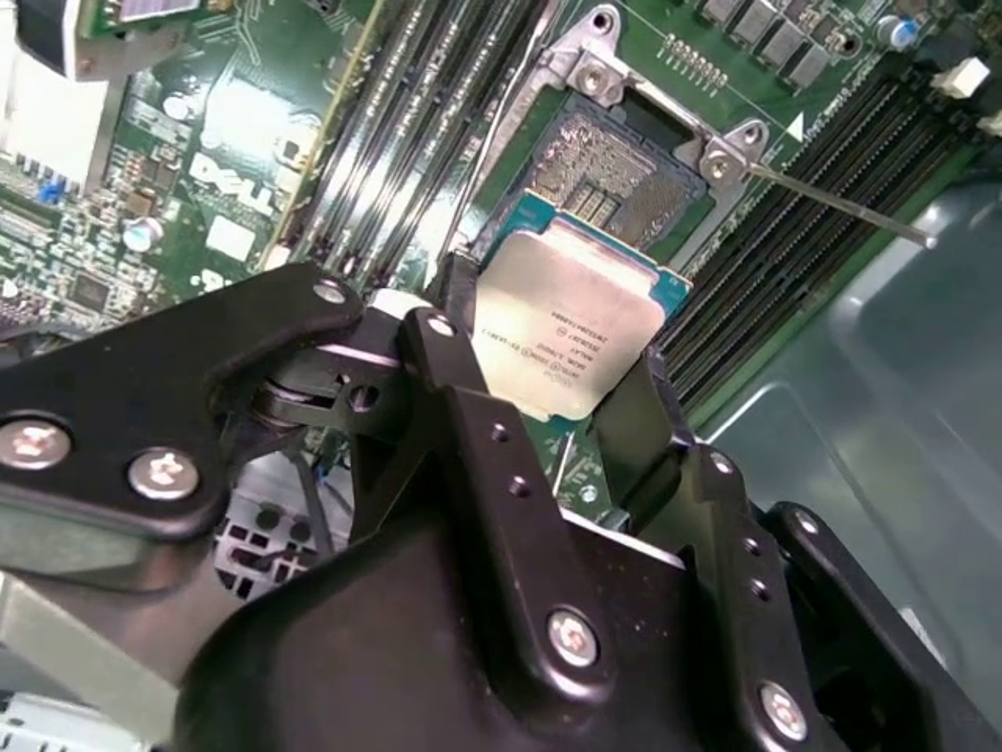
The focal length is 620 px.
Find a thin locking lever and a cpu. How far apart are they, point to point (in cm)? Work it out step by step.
Thin locking lever: pixel (844, 204), depth ≈ 19.2 cm
Cpu: pixel (573, 329), depth ≈ 14.5 cm
Difference in the image plane ≈ 10.0 cm
Depth difference = 19.2 − 14.5 = 4.7 cm
Distance = √(difference in the image plane² + depth difference²) = √(10.0² + 4.7²) = 11.0 cm
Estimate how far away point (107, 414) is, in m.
0.06
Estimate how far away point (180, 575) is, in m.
0.06
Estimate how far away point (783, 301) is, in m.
0.21
